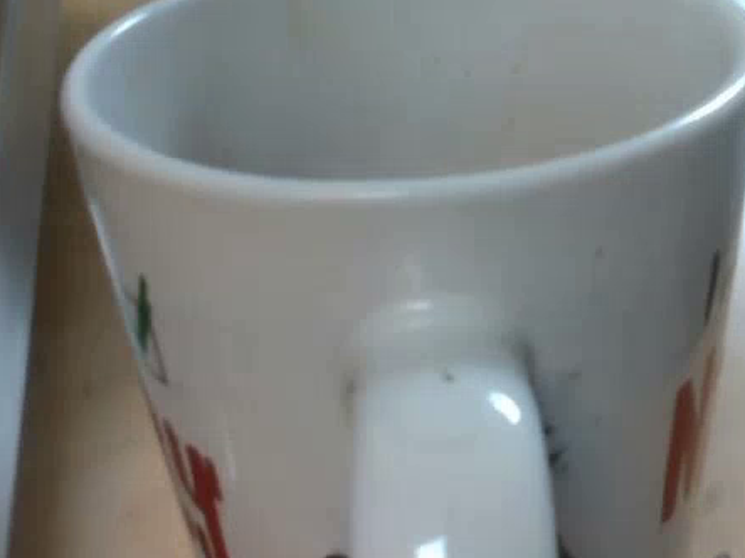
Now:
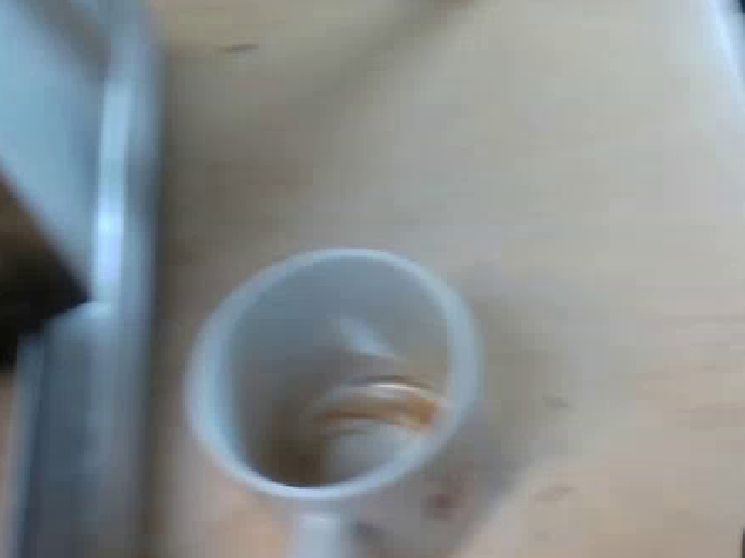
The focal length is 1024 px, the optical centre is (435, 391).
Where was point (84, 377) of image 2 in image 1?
out of view
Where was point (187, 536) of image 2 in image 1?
out of view
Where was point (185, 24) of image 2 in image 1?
[116, 1]
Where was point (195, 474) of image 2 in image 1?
[104, 541]
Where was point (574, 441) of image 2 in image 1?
[719, 486]
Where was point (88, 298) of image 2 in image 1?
out of view
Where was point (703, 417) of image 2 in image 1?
out of view
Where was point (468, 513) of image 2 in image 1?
out of view
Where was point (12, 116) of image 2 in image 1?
out of view
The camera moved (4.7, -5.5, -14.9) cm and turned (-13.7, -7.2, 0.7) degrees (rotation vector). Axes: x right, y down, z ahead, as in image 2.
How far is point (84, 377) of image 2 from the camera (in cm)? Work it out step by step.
Same point in image 1: out of view, so can't triangulate
Depth ≈ 35.9 cm
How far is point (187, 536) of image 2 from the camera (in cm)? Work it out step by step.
Same point in image 1: out of view, so can't triangulate
Depth ≈ 38.5 cm
